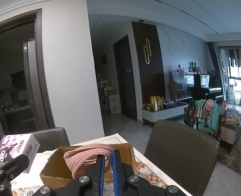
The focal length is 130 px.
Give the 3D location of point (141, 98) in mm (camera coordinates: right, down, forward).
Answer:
(458, -2, 2732)

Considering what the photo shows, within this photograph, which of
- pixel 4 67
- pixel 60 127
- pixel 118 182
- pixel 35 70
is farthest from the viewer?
pixel 4 67

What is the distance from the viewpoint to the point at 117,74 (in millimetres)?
3691

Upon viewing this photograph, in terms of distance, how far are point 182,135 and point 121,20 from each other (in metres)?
2.69

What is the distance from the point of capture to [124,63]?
128.53 inches

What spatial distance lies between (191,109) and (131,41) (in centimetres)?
203.3

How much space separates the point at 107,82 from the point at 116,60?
911 mm

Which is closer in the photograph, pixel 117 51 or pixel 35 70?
pixel 35 70

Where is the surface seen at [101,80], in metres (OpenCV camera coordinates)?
(-0.624, -0.609, 4.270)

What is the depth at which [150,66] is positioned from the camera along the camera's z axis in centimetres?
271.7

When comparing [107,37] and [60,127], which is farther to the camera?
[107,37]

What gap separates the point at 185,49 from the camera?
3176 mm

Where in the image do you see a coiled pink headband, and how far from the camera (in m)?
(86, 160), 0.105 m

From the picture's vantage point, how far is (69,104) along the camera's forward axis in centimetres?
141.1

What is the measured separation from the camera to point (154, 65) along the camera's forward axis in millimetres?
2766

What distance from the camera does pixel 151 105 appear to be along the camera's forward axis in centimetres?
252.8

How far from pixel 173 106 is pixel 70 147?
2.62 meters

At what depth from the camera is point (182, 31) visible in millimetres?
2973
